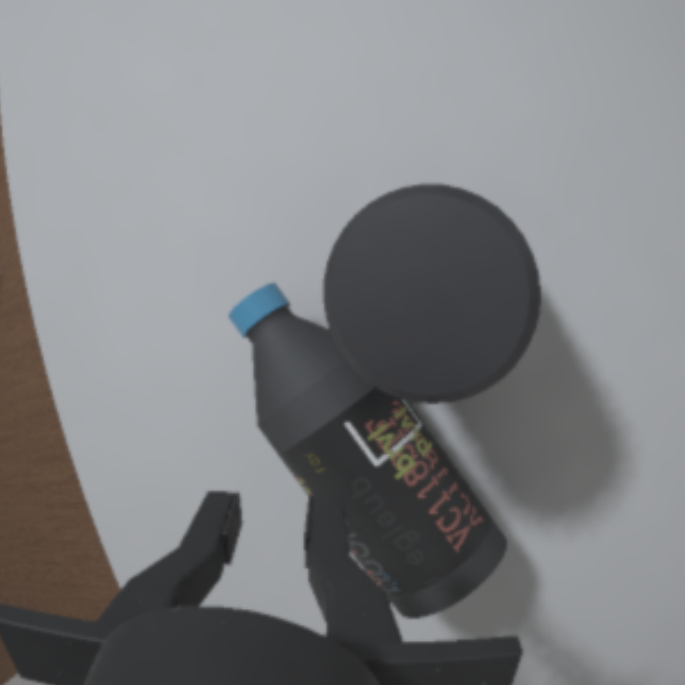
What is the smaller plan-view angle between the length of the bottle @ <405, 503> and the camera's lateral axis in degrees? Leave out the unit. 52
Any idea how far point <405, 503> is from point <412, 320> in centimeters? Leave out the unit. 9.7
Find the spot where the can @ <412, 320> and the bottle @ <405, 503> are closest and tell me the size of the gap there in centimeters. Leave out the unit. 1.2
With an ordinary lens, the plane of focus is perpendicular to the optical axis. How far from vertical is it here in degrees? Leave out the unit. 71
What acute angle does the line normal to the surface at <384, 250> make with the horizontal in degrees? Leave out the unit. 90
